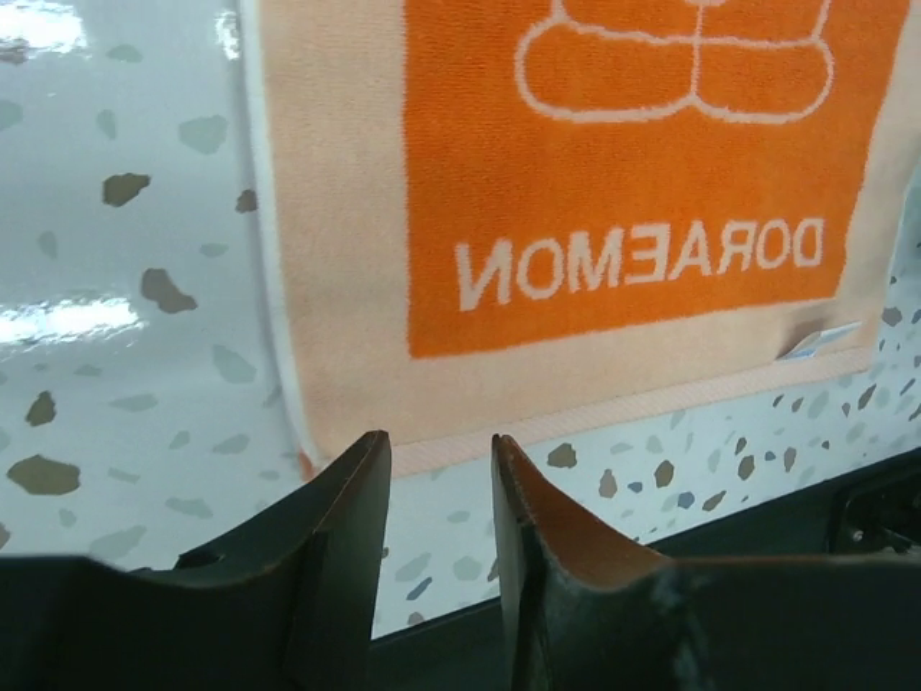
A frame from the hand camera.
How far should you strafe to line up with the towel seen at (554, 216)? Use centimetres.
Right 4.5 centimetres.
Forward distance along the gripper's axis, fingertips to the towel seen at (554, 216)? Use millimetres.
117 millimetres.
